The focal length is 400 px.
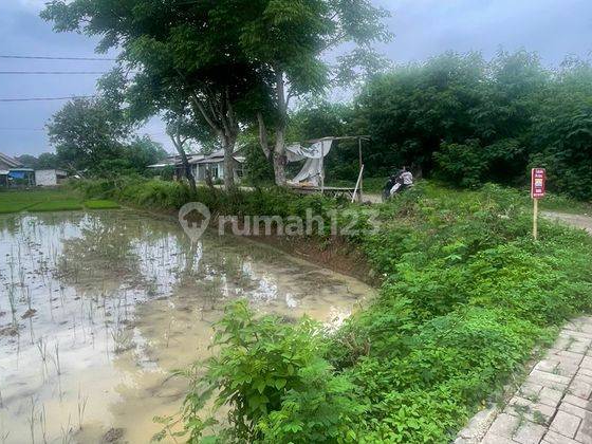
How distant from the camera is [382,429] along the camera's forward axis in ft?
7.26

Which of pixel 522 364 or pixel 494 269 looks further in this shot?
pixel 494 269

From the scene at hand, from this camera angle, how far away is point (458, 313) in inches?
144

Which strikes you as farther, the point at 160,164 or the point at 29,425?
the point at 160,164

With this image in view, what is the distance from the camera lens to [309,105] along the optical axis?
2163 centimetres

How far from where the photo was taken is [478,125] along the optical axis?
1799 centimetres

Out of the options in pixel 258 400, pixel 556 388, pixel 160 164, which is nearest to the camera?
pixel 258 400

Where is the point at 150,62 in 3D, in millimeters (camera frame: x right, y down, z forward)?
(-3776, -4126, 10229)

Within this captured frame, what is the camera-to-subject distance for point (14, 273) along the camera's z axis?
24.0 ft

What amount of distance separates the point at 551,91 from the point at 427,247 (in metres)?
14.5

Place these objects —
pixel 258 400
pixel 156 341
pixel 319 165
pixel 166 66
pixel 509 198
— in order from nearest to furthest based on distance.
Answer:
pixel 258 400
pixel 156 341
pixel 509 198
pixel 166 66
pixel 319 165

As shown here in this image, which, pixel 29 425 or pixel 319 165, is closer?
pixel 29 425

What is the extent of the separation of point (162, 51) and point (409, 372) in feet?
31.9

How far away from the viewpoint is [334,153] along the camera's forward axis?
23446 millimetres

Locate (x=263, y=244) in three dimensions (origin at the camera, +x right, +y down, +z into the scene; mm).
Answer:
(-833, 580, 10200)

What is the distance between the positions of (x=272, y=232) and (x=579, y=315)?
23.2 ft

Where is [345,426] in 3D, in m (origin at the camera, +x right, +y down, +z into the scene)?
(0.25, 1.04, 2.05)

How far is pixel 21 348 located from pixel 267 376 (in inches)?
138

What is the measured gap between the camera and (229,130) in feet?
42.4

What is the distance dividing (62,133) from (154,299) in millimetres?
34788

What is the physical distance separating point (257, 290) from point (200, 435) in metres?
4.21

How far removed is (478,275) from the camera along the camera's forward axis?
4.82 metres

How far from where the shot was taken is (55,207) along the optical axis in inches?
712
